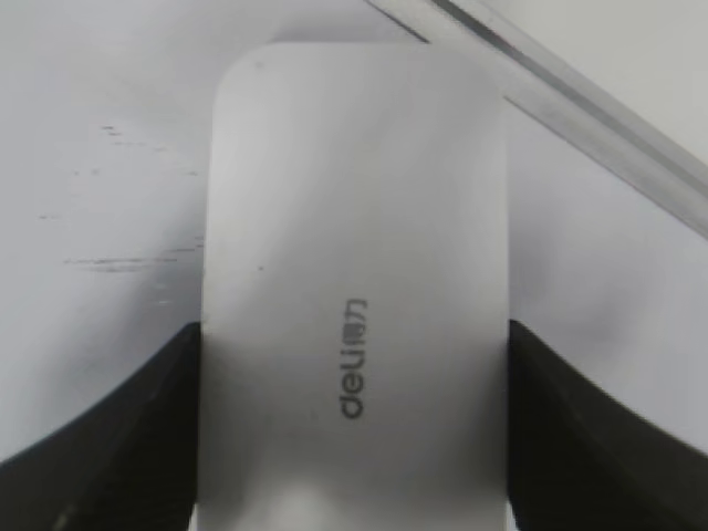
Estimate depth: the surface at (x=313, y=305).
0.105 m
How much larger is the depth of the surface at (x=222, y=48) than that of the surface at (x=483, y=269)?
0.025 m
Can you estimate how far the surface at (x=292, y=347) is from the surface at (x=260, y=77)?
0.057 m
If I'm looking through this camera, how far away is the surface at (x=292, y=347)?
0.106 m
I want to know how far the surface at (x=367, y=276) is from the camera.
0.106 m
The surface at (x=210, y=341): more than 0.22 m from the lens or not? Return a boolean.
false
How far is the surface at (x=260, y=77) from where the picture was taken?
0.116 m
